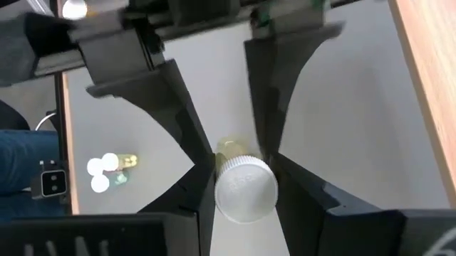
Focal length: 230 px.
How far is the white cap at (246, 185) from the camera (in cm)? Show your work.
Physical size ≈ 2.8 cm
Endpoints: (246, 155), (246, 223)
Size in the image = 223 - 155 = 68 px
Depth = focal length × physical size / size in the image = 230 × 2.8 / 68 = 9.5 cm
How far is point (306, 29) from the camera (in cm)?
9.6
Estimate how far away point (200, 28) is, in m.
0.10
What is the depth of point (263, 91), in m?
0.11
